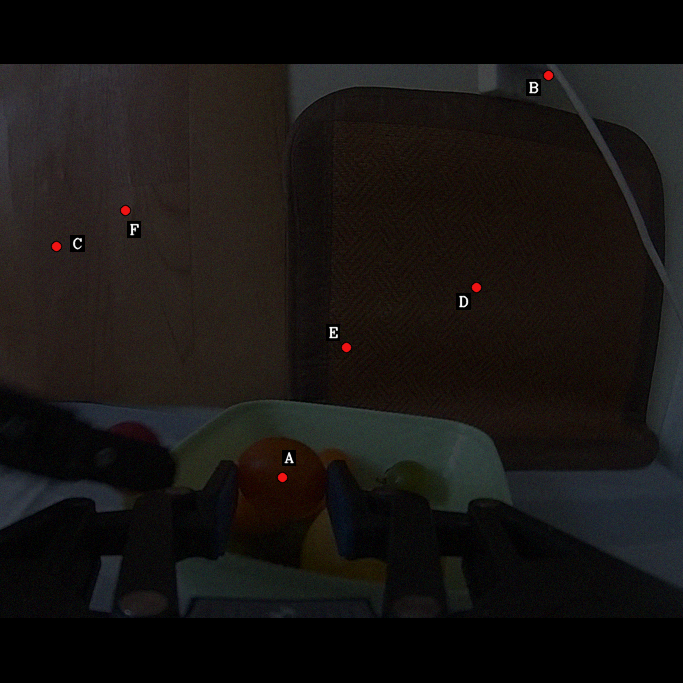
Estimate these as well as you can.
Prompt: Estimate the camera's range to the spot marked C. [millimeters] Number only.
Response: 399

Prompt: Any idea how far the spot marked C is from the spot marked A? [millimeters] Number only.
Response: 406

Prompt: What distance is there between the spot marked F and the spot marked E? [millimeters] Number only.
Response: 244

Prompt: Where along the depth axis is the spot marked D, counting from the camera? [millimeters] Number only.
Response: 393

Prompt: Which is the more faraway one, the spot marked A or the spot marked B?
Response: spot marked B

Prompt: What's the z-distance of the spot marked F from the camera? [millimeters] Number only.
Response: 392

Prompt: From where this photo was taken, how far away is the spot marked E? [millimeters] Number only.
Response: 407

